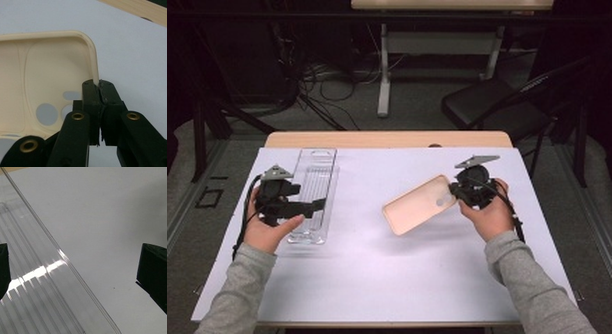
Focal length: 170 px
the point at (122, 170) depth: 39.2 cm
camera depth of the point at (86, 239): 26.3 cm
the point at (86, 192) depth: 32.5 cm
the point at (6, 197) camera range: 27.1 cm
